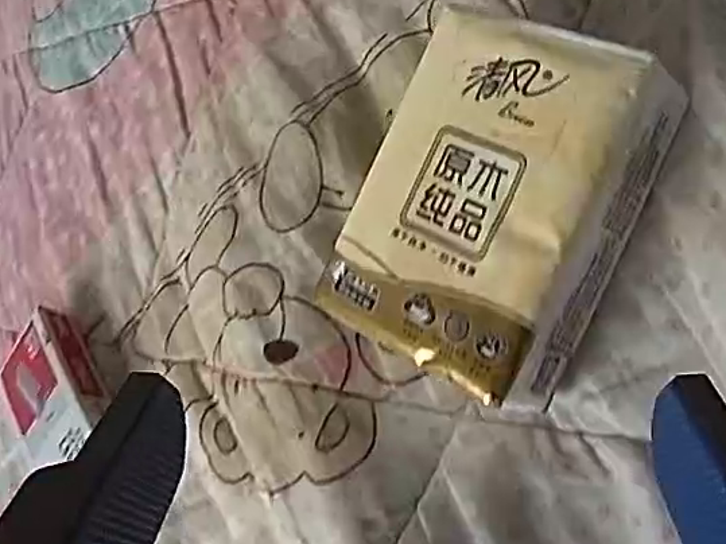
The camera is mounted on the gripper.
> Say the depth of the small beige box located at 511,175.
0.160 m
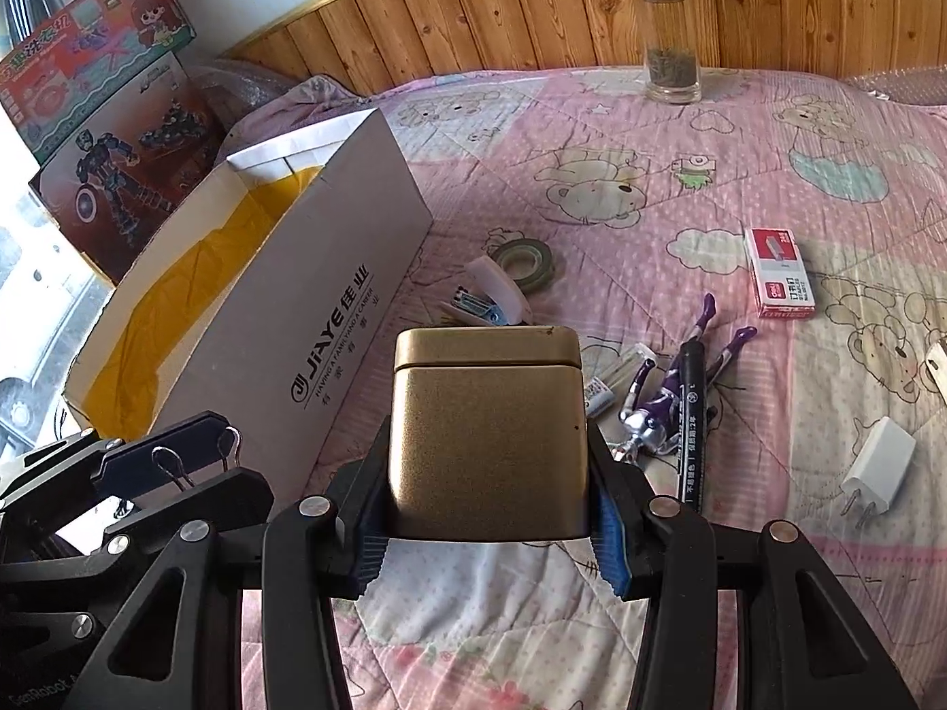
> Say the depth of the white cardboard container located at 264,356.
0.205 m
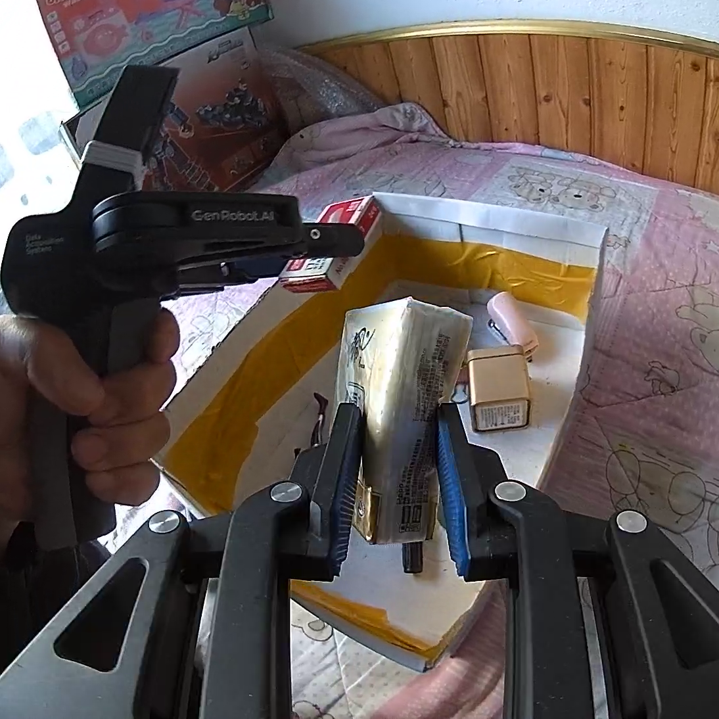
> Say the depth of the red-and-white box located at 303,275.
0.220 m
